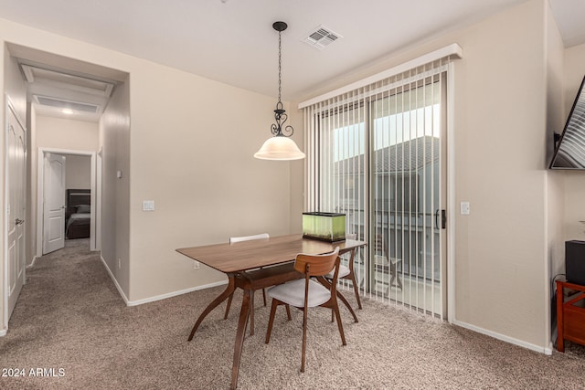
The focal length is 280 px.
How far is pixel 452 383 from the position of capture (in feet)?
5.93

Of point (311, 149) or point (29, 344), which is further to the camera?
point (311, 149)

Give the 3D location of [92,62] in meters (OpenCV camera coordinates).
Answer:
(-2.03, -1.35, 2.82)

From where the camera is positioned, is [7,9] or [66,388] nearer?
[66,388]

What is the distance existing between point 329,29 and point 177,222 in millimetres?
2706

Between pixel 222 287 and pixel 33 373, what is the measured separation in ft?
6.59

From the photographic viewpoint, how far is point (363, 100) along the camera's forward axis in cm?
332

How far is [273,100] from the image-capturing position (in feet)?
14.3

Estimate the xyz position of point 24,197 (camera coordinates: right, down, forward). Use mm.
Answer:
(-3461, 35, 3572)

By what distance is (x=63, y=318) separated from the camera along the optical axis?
274cm

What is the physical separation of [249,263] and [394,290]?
1909mm

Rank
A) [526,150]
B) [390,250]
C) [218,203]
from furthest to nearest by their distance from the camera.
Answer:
[218,203] > [390,250] > [526,150]

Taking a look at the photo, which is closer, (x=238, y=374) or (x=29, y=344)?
(x=238, y=374)

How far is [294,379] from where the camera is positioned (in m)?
1.85

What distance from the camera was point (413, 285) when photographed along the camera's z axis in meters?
2.88

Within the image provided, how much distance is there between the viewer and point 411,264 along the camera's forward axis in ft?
9.38

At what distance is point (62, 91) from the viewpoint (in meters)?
3.96

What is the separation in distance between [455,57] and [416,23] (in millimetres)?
491

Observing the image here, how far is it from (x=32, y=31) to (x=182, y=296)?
3026 mm

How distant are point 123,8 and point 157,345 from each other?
9.03 ft

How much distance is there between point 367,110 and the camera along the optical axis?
10.8 feet

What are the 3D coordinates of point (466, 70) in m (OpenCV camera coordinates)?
(1.57, -1.12, 2.50)

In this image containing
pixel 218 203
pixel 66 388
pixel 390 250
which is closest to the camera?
pixel 66 388
